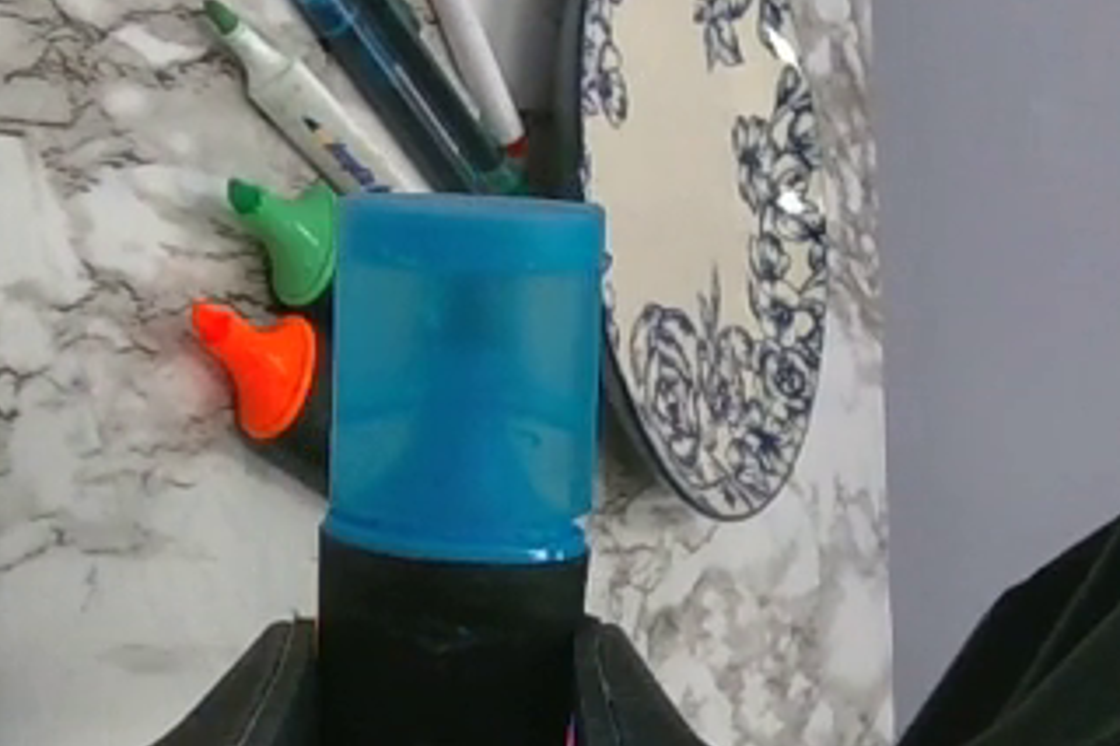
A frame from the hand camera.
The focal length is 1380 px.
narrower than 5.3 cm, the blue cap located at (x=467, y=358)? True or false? True.
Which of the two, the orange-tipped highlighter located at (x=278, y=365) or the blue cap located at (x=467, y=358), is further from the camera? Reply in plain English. Ranking the orange-tipped highlighter located at (x=278, y=365) and the blue cap located at (x=467, y=358) by depth, the farther comes out as the orange-tipped highlighter.
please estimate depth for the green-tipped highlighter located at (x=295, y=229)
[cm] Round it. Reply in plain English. Seen from the camera, the green-tipped highlighter located at (x=295, y=229) lies at a depth of 27 cm.
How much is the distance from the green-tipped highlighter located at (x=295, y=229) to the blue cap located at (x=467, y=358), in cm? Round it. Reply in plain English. The direct distance between the green-tipped highlighter located at (x=295, y=229) and the blue cap located at (x=467, y=358) works out to 15 cm.
